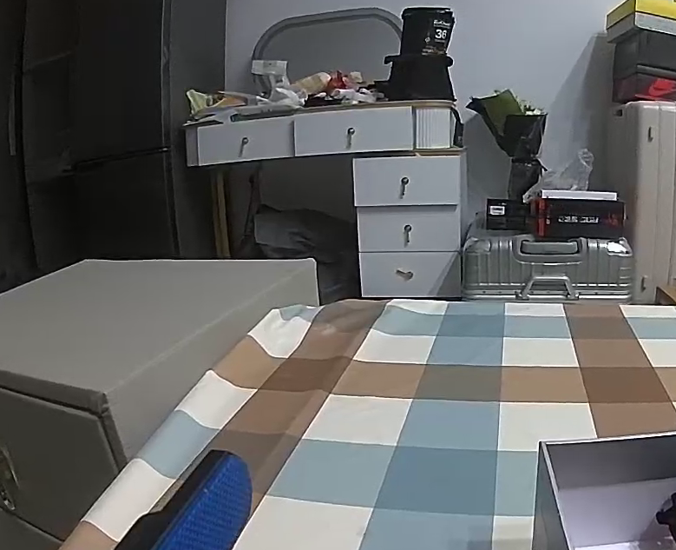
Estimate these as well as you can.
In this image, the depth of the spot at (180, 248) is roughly 6 ft.
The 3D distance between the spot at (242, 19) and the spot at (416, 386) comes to 7 ft.
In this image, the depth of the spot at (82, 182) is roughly 7 ft.
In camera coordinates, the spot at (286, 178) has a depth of 7 ft.
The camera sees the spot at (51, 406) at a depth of 1 ft.
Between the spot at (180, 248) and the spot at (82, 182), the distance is 2 ft.
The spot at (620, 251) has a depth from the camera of 4 ft.
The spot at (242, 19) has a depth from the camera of 7 ft.
